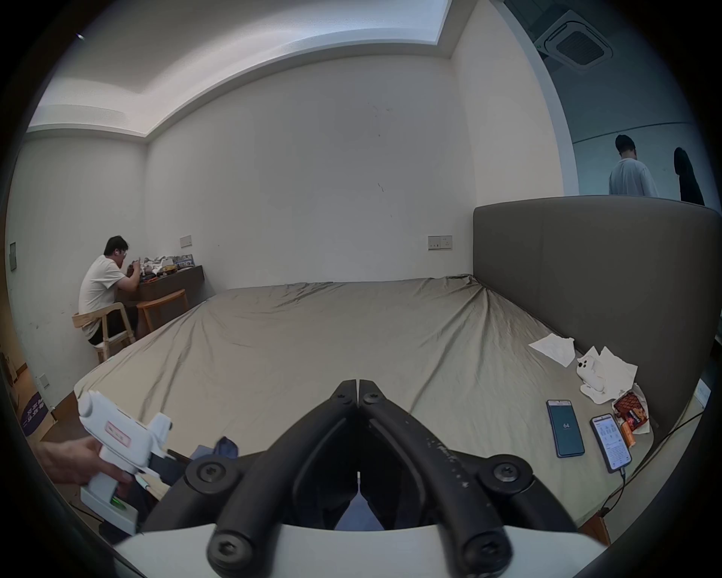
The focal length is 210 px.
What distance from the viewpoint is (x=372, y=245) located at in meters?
1.447

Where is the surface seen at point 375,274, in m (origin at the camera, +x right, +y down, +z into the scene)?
(0.101, -0.107, 1.503)

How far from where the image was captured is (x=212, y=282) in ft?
5.328

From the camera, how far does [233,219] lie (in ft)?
4.768

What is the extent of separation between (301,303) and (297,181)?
34.43 inches

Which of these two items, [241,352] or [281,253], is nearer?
[241,352]

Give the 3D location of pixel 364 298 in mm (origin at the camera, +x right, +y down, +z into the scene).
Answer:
(20, 50, 1153)

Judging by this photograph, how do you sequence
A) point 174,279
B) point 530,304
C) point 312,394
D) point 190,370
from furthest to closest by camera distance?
point 174,279 > point 530,304 > point 190,370 > point 312,394

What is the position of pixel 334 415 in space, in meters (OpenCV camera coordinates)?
(-0.011, 0.050, 0.074)

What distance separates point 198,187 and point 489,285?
2.389 meters

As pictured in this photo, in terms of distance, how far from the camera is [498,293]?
1.043 metres

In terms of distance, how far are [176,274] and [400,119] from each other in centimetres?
206.8

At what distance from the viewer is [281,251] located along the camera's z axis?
4.931ft

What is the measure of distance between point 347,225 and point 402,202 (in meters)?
0.410

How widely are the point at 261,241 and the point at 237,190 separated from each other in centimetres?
47.4

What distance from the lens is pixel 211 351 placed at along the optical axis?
675mm

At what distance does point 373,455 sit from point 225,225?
1.884 metres

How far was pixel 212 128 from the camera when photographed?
3.988 feet

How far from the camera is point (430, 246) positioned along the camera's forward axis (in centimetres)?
141.5

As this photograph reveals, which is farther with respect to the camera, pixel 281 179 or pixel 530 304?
pixel 281 179

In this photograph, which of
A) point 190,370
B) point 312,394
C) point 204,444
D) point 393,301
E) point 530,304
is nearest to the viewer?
point 204,444

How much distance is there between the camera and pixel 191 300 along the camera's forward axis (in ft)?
4.859
